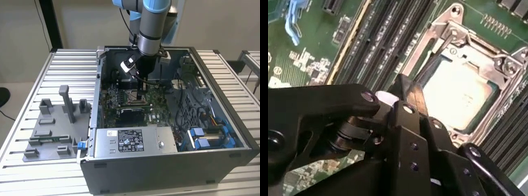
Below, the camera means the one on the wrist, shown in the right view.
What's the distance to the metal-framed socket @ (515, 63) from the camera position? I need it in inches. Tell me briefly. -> The metal-framed socket @ (515, 63) sits 7.1 in from the camera.
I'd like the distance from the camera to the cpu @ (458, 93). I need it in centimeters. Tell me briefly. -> The range from the camera to the cpu @ (458, 93) is 18.4 cm.
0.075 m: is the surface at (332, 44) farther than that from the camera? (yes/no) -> yes
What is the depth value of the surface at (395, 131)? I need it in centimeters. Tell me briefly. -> Looking through the camera, the surface at (395, 131) is about 9.9 cm away.
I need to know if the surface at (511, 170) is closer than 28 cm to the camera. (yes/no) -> yes
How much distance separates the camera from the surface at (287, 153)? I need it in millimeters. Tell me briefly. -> The range from the camera to the surface at (287, 153) is 67 mm.
